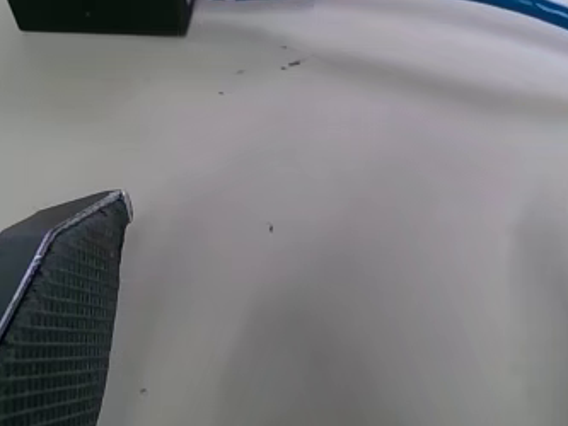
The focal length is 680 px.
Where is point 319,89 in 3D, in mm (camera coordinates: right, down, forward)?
(7, -26, 139)

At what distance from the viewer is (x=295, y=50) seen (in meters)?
0.15

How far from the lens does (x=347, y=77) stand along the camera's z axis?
5.54 inches

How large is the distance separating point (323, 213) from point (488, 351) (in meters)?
0.04

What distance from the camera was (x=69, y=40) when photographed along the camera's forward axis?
0.496 feet

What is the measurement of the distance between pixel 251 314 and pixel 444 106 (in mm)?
59

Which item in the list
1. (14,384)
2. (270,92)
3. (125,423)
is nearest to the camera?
(14,384)

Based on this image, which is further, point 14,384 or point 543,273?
point 543,273

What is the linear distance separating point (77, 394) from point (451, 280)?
2.37 inches

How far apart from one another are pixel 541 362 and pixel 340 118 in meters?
0.06

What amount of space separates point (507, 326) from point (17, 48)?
118 mm

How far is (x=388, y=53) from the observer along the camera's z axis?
5.69 inches

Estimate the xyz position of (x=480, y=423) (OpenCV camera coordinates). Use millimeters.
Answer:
(28, 30, 96)

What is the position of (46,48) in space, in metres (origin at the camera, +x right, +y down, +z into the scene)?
(-0.053, -0.037, 0.150)

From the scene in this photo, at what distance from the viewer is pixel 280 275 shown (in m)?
0.11

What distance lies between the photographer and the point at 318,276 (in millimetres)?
112

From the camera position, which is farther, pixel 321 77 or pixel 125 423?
pixel 321 77

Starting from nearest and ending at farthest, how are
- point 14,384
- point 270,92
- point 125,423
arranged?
point 14,384
point 125,423
point 270,92

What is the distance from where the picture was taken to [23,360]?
0.07m

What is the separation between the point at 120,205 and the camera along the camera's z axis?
4.28 inches

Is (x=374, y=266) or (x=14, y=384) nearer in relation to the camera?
(x=14, y=384)

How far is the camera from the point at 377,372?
0.10m

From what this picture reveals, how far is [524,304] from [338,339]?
0.03 m
